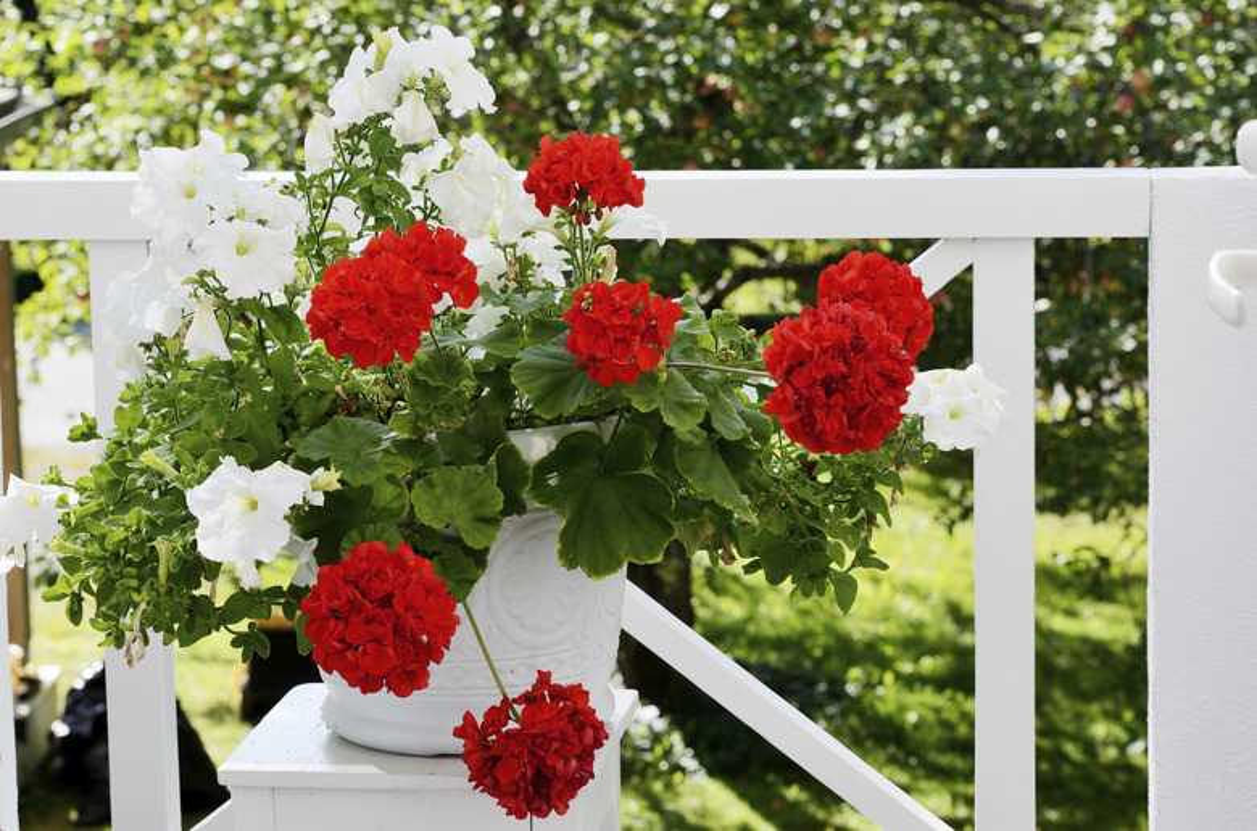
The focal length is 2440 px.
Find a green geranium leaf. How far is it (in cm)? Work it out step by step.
Location: (601, 508)
Opposite edges: (548, 454), (656, 561)
Apparent span = √((656 - 548)² + (561 - 454)²) = 152 px
Physical span ≈ 11.3 cm
Distance = focal length × physical span / apparent span = 2440 × 11.3 / 152 = 181.4 cm
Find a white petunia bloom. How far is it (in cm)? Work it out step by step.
Location: (247, 511)
Opposite edges: (197, 538), (310, 477)
Apparent span = √((310 - 197)² + (538 - 477)²) = 128 px
Physical span ≈ 9.0 cm
Distance = focal length × physical span / apparent span = 2440 × 9.0 / 128 = 171.6 cm
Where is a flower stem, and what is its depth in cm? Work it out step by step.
Location: (489, 661)
Opposite edges: (463, 601), (518, 720)
Apparent span = √((518 - 463)² + (720 - 601)²) = 131 px
Physical span ≈ 9.8 cm
Distance = focal length × physical span / apparent span = 2440 × 9.8 / 131 = 182.5 cm
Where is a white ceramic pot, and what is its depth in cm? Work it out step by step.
Location: (516, 644)
Opposite edges: (352, 741), (622, 574)
Apparent span = √((622 - 352)² + (741 - 574)²) = 317 px
Physical span ≈ 24.7 cm
Distance = focal length × physical span / apparent span = 2440 × 24.7 / 317 = 190.1 cm
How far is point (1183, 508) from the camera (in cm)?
221.8
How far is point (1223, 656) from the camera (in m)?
2.223
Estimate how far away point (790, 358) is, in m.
1.740
